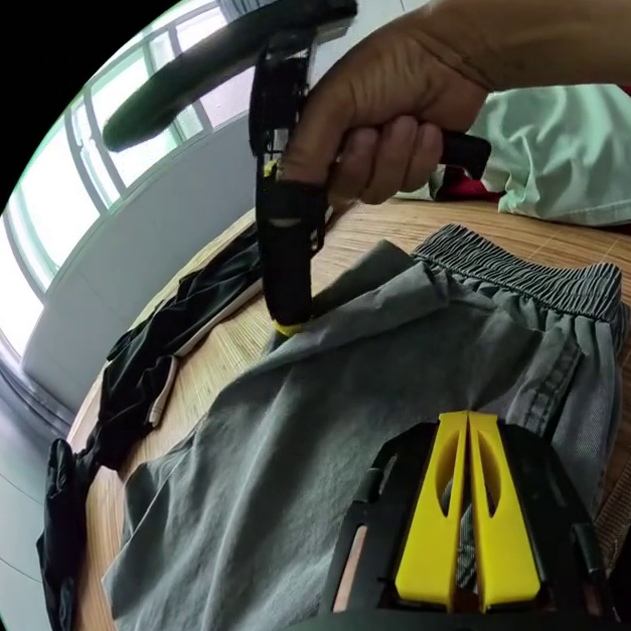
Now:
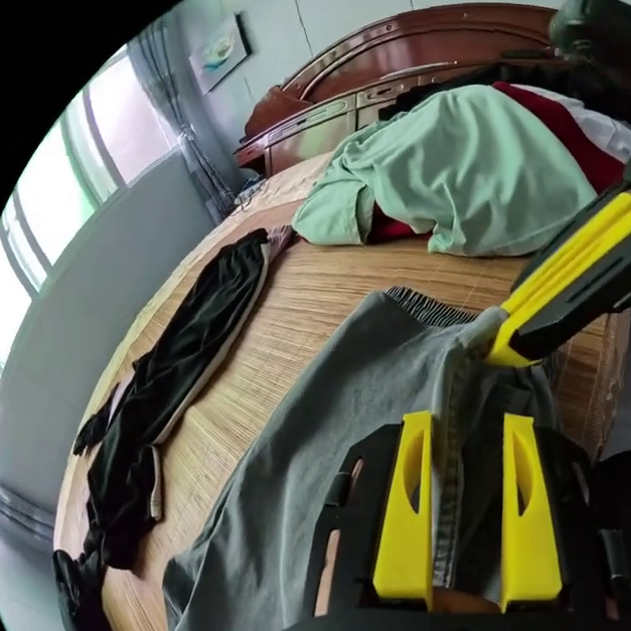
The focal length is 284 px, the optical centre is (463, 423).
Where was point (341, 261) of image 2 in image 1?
[406, 211]
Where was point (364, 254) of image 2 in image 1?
[431, 207]
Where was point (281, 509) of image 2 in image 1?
[256, 431]
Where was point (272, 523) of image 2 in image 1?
[243, 445]
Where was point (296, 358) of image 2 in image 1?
hidden
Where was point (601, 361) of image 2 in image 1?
out of view
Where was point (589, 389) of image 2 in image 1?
out of view
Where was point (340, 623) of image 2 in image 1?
on the gripper
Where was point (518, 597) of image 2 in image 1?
on the gripper
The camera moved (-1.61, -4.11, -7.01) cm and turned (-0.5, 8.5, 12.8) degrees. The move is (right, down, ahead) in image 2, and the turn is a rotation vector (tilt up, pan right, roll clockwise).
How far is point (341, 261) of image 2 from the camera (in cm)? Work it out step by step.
Match in image 1: (406, 211)
Lens distortion: too large to triangulate
Depth ≈ 50.8 cm
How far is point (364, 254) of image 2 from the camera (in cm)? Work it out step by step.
Match in image 1: (431, 207)
Lens distortion: too large to triangulate
Depth ≈ 50.2 cm
